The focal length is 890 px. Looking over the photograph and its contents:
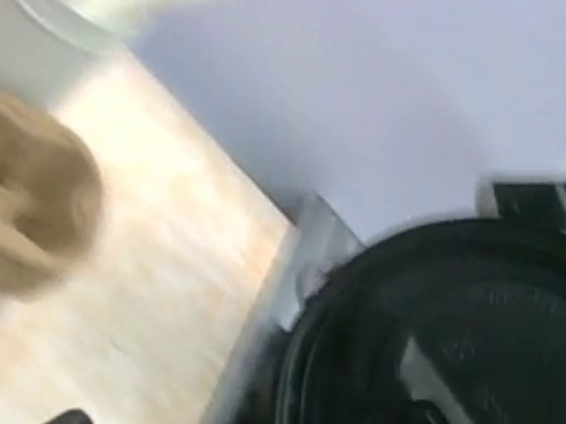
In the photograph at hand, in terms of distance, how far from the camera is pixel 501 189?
26.6cm

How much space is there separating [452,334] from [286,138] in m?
0.710

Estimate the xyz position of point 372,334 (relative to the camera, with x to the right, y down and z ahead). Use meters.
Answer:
(0.020, 0.028, 0.195)

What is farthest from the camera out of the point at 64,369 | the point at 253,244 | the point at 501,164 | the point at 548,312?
the point at 501,164

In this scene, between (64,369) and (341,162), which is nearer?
(64,369)

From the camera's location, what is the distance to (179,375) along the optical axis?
632mm

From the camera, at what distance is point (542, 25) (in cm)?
78.2

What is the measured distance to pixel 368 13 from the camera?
0.812 m

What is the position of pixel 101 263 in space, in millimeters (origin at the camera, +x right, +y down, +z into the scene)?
(-128, 38, 641)

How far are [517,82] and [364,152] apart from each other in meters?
0.164

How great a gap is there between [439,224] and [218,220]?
589 mm

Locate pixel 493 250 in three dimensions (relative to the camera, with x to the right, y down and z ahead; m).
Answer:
(0.047, 0.009, 0.194)

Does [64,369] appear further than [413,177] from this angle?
No

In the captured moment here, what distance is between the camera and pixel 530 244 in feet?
0.630

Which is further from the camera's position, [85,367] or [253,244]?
[253,244]

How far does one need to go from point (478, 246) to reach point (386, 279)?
0.071 feet

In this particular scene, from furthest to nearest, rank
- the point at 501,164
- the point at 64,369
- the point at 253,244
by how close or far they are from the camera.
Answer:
1. the point at 501,164
2. the point at 253,244
3. the point at 64,369

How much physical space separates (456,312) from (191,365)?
475 mm

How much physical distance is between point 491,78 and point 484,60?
0.018 m

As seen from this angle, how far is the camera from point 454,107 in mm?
837

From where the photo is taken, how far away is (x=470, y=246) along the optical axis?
19.5cm

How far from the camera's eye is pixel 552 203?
256mm

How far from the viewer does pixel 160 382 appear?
0.617m
